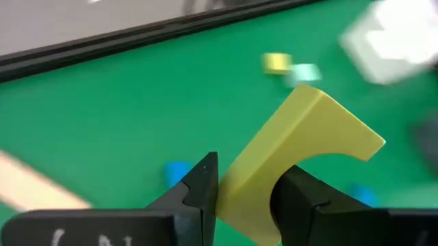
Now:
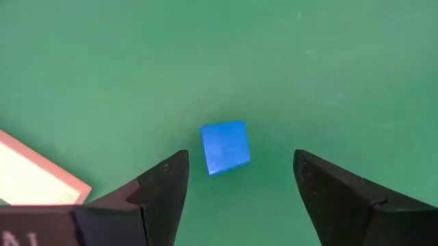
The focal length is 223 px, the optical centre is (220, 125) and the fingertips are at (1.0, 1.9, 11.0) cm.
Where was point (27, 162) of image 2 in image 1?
[45, 187]
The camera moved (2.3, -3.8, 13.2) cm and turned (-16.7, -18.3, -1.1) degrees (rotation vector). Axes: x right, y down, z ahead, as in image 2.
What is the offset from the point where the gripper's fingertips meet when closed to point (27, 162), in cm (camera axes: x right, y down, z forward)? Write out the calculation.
In image 1: (45, 187)
Lens distortion: small
Corrected for the turn = (45, 187) rotated by (16.7, 18.3, 1.1) degrees = (143, 113)
Disparity in x = 143 - 27 = 116 px
Pixels from centre = 143 - 220 = -77 px
Depth = (focal length * move right - pixels from centre * move ahead) / disparity = (223 * 2.3 - (-77) * 13.2) / 116 = (512.9 - (-1016.4)) / 116 = 1529.3 / 116 = 13.2 cm
Right of the camera ≈ -11.6 cm
Down from the camera ≈ 2.3 cm
From the fingertips = (right, down, depth) - fingertips = (-11.6, 2.3, 13.2) - (1.0, 1.9, 11.0) = (-12.6, 0.4, 2.2) cm
Between the fingers? no
